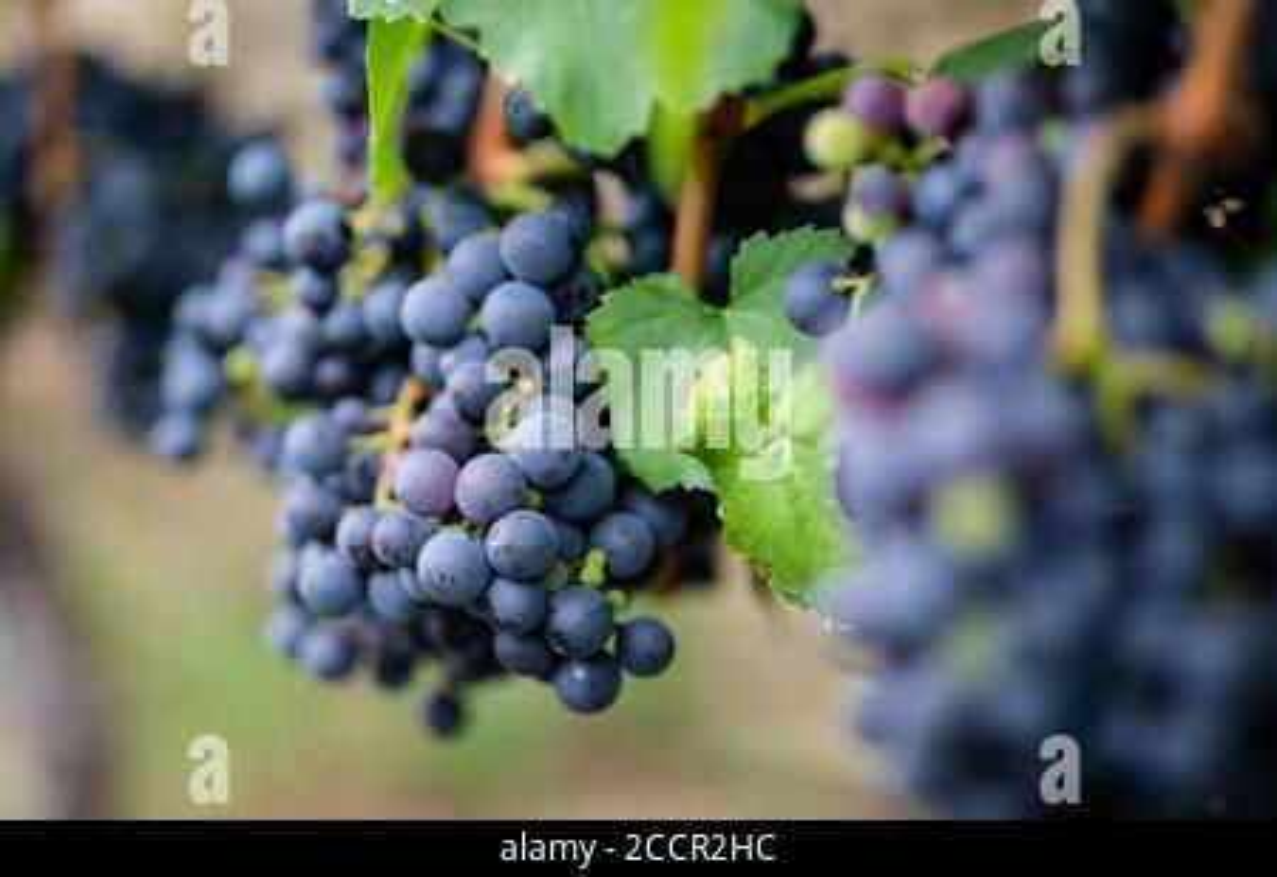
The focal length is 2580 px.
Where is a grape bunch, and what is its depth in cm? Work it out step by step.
Pixel: (472, 500)
Endpoints: (438, 733), (523, 217)
Span in the image = √((523 − 438)² + (733 − 217)²) = 523 px
Actual span ≈ 9.5 cm
Depth = focal length × actual span ÷ span in the image = 2580 × 9.5 ÷ 523 = 46.9 cm
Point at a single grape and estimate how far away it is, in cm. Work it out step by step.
Pixel: (546, 449)
Endpoints: (532, 412), (557, 486)
Span in the image = √((557 − 532)² + (486 − 412)²) = 78 px
Actual span ≈ 1.4 cm
Depth = focal length × actual span ÷ span in the image = 2580 × 1.4 ÷ 78 = 46.3 cm
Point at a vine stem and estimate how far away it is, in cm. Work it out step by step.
Pixel: (1088, 245)
Endpoints: (1068, 370), (1113, 114)
Span in the image = √((1113 − 1068)² + (370 − 114)²) = 260 px
Actual span ≈ 3.4 cm
Depth = focal length × actual span ÷ span in the image = 2580 × 3.4 ÷ 260 = 33.7 cm
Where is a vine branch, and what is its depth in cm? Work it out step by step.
Pixel: (705, 188)
Endpoints: (685, 279), (727, 97)
Span in the image = √((727 − 685)² + (279 − 97)²) = 187 px
Actual span ≈ 3.5 cm
Depth = focal length × actual span ÷ span in the image = 2580 × 3.5 ÷ 187 = 48.3 cm
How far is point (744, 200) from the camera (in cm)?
50.1
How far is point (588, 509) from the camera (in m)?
0.461
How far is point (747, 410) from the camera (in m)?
0.441
